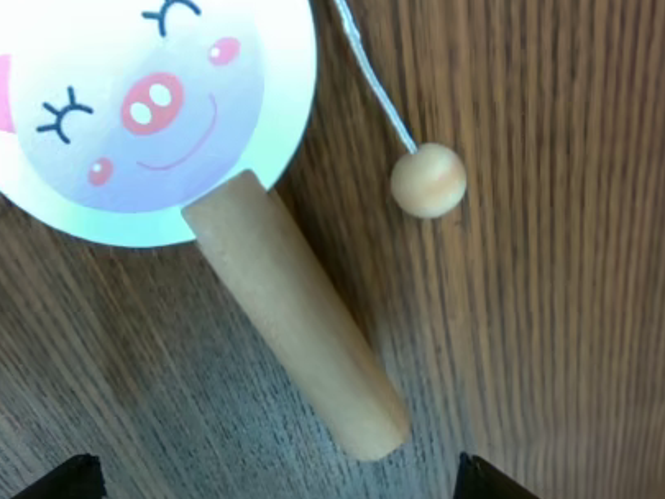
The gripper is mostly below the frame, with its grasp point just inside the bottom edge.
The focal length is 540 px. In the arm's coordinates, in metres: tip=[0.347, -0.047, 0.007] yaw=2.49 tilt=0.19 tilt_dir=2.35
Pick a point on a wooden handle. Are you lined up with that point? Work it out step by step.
Wooden handle: at (250, 237)
Where the gripper would land: (258, 403)
Gap right in the picture ≈ -0.003 m
Gap up in the picture ≈ 0.043 m
Picture right, in the arm's axes = (cos(yaw), sin(yaw)) = (cos(2.49), sin(2.49)) = (-0.795, 0.606)
Picture up, in the arm's axes = (-sin(yaw), cos(yaw)) = (-0.606, -0.795)
Move = gap right × picture right + gap up × picture up = -0.003 × (-0.795, 0.606) + 0.043 × (-0.606, -0.795) = (-0.024, -0.036) m
New position = tip + move = (0.347, -0.047) + (-0.024, -0.036) = (0.323, -0.083) m
Distance to move = √((-0.024)² + (-0.036)²) = 0.043 m
Lined up (within 0.02 m)? 0.043 ≥ 0.02, so no
